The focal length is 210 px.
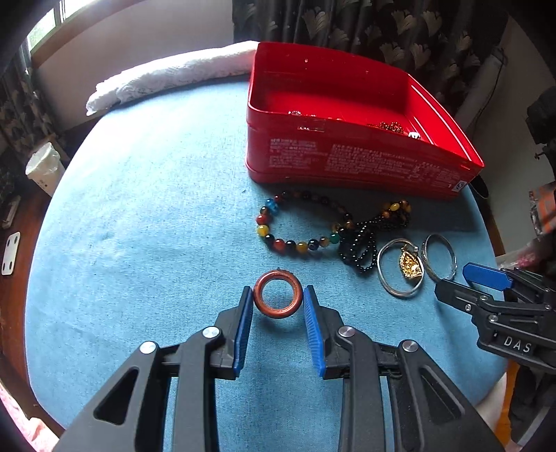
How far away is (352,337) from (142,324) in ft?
0.426

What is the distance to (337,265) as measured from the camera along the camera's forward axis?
5.82 inches

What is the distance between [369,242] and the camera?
0.499 ft

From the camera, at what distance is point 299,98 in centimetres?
24.4

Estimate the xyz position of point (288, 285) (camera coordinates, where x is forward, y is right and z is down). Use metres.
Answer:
(0.139, 0.007, 0.032)

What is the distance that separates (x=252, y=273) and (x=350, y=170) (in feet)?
0.358

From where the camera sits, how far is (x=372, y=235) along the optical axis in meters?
0.153

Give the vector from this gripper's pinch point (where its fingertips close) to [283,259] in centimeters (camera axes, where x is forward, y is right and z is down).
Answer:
(1.6, 0.4, -1.9)

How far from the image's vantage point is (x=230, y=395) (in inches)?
4.03

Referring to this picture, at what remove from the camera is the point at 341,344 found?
71mm

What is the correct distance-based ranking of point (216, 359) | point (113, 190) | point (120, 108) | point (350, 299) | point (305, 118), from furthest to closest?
point (120, 108)
point (113, 190)
point (350, 299)
point (305, 118)
point (216, 359)

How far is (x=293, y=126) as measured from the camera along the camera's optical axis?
0.399 ft

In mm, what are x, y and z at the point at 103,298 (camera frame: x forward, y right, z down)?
(117, -134, 48)

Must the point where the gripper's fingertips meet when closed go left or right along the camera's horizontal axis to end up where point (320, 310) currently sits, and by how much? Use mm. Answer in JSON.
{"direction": "right", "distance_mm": 20}

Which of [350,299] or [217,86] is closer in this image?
[350,299]

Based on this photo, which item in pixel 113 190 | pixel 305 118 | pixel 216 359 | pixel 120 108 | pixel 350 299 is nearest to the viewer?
pixel 216 359

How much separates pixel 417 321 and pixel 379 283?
0.047m

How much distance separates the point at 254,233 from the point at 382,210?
0.336 ft

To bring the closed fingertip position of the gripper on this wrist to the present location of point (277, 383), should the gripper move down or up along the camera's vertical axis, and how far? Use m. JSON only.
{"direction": "down", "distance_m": 0.056}

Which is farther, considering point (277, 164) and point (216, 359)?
point (277, 164)

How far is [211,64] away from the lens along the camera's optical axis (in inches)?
9.25

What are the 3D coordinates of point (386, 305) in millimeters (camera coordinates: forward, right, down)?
(136, 79, 51)

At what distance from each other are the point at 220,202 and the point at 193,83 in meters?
0.250

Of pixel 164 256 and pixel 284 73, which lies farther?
pixel 284 73

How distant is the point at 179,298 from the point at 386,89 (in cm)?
40.8

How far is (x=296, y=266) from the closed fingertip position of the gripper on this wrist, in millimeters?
24

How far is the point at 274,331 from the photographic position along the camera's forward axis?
12.4 cm
